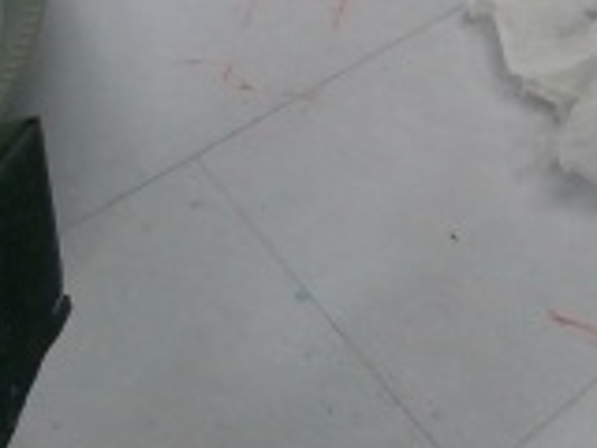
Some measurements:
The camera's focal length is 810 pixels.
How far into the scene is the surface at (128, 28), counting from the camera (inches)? The estimated depth of the surface at (128, 28) from the camera is 8 inches.
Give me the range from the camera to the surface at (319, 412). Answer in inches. The surface at (319, 412) lies at roughly 6 inches from the camera.
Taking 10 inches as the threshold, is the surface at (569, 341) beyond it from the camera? No
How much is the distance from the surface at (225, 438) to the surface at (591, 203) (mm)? The estimated distance from the surface at (591, 203) to the surface at (225, 438) is 96 millimeters.
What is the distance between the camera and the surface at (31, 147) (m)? Seen from the camera, the surface at (31, 147) lies at a depth of 0.10 meters.
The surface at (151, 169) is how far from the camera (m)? The camera sees the surface at (151, 169) at a depth of 0.18 meters.
